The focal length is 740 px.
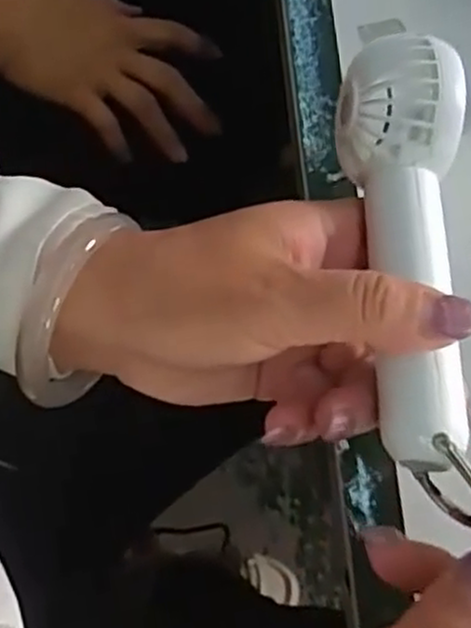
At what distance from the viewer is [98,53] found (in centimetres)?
48.7

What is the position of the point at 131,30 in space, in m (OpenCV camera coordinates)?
(-0.074, -0.203, 0.502)

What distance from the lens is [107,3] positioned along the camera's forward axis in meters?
0.507

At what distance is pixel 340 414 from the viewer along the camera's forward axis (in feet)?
0.749

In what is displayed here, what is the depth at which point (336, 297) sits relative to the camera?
0.219 meters

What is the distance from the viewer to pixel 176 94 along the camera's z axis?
1.631ft

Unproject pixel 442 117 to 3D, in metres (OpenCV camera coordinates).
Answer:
(0.068, -0.066, 0.244)

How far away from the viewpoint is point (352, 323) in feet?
0.725

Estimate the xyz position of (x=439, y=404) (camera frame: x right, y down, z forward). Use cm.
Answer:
(5.7, 2.4, 22.2)

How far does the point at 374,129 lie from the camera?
252 mm

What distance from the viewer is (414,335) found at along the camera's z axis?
0.724ft

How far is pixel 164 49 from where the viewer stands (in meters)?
0.516
